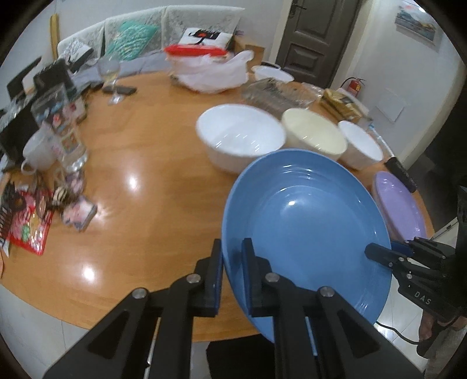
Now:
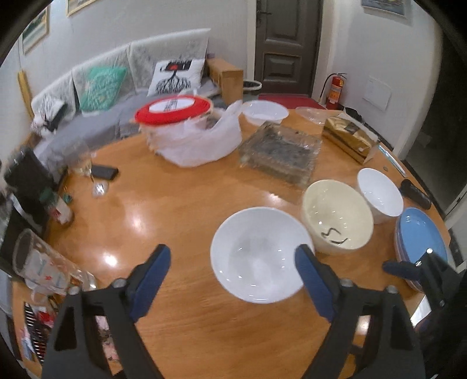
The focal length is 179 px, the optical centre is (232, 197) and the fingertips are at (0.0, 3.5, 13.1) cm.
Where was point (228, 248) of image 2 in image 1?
[215, 129]
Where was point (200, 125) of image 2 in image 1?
[215, 61]
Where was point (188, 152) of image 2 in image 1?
[200, 78]
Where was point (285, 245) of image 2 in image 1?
[261, 137]
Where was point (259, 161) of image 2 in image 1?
[256, 97]
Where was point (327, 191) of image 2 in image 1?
[309, 122]
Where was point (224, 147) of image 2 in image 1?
[232, 81]
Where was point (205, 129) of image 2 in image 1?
[218, 63]
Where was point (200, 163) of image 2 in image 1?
[209, 89]
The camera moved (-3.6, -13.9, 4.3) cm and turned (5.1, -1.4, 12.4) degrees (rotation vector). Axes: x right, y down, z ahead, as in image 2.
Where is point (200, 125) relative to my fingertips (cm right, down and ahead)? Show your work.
Same point in image 1: (215, 61)
Lens distortion: too large to triangulate
Depth by eye ≈ 31.7 cm
Right of the camera ≈ -6.2 cm
Down from the camera ≈ -13.6 cm
Offset = (right, down, depth) - fingertips = (-6.2, -13.6, 31.7) - (0.0, 3.5, 13.1) = (-6.2, -17.1, 18.6) cm
Between the fingers? no
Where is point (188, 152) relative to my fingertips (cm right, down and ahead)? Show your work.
Same point in image 1: (200, 78)
Lens distortion: too large to triangulate
Depth by eye ≈ 32.4 cm
Right of the camera ≈ -8.4 cm
Down from the camera ≈ -8.5 cm
Offset = (right, down, depth) - fingertips = (-8.4, -8.5, 32.4) - (0.0, 3.5, 13.1) = (-8.4, -12.0, 19.3) cm
Between the fingers? no
